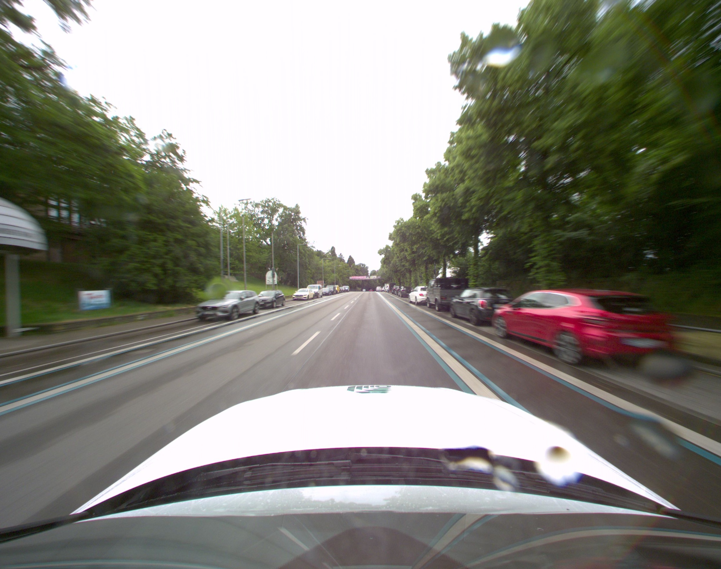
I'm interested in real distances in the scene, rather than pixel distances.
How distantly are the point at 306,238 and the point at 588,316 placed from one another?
58245 mm

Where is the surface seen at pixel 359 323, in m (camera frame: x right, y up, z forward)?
(-0.24, -1.58, 10.72)

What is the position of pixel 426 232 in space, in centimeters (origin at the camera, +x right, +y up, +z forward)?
(574, 471, 2568)

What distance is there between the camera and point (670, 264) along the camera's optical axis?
13.1 m

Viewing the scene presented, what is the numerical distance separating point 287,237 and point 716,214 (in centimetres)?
5094

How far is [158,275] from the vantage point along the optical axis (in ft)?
52.3

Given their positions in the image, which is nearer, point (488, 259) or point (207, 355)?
point (207, 355)

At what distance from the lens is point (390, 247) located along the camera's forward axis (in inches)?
2254

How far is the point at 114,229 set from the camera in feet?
46.3

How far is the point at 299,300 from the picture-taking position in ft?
98.6

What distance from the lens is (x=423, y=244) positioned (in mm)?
33318

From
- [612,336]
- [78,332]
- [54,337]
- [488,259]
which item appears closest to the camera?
[612,336]

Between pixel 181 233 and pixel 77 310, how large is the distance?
643 cm

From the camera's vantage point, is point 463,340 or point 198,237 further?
point 198,237

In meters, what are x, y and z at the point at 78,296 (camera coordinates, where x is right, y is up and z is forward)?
(-15.17, -0.69, 14.25)

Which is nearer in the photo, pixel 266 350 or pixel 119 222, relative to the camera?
pixel 266 350

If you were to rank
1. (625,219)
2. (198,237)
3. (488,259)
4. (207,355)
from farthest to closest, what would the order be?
(488,259) > (198,237) > (625,219) > (207,355)

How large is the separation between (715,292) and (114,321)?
23.9 m

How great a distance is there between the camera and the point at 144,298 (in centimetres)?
1796

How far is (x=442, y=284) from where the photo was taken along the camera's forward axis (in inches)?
598

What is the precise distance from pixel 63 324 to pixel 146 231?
24.8 feet

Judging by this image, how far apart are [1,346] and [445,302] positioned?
1674cm

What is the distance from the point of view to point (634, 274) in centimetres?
1261
